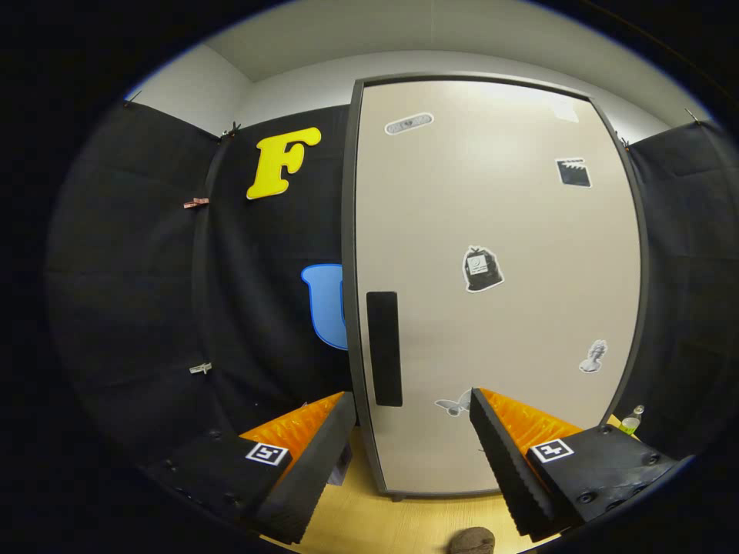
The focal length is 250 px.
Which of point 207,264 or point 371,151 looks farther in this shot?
point 207,264

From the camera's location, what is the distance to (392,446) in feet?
0.88

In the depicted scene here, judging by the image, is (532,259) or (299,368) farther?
(299,368)

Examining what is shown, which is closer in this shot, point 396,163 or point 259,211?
point 396,163

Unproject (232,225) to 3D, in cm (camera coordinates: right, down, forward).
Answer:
(-51.9, -21.9, 83.1)

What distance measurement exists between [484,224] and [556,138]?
172 millimetres

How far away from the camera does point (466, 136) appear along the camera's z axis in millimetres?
226

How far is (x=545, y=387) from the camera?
0.22 metres

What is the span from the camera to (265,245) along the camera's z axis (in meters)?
0.82

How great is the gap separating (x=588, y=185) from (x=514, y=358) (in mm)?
250

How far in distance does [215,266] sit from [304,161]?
53.8cm

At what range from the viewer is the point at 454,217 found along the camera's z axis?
0.776 feet

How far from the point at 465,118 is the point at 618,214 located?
0.23 m

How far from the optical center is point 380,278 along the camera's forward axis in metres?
0.26

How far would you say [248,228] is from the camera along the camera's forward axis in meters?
0.83

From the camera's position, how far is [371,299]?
25.9 cm

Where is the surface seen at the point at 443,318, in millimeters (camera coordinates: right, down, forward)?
(74, 48, 244)

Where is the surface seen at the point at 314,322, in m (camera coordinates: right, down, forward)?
(-0.182, 0.164, 0.795)

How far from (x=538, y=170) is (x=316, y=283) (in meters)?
0.69

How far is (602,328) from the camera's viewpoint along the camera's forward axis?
0.635ft

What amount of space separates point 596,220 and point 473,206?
153mm
